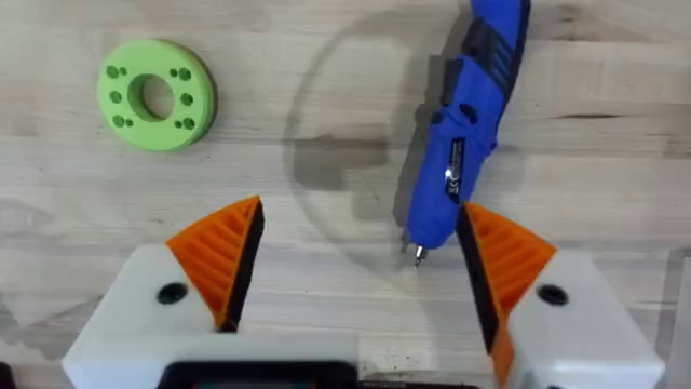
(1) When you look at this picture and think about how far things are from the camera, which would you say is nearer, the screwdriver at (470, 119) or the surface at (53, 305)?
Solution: screwdriver at (470, 119)
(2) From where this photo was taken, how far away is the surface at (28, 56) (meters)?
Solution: 0.327
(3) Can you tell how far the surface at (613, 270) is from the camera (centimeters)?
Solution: 36.6
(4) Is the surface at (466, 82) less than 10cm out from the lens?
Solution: no
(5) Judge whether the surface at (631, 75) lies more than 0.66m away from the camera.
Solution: no
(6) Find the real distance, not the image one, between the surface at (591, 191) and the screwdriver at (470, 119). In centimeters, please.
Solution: 14.4
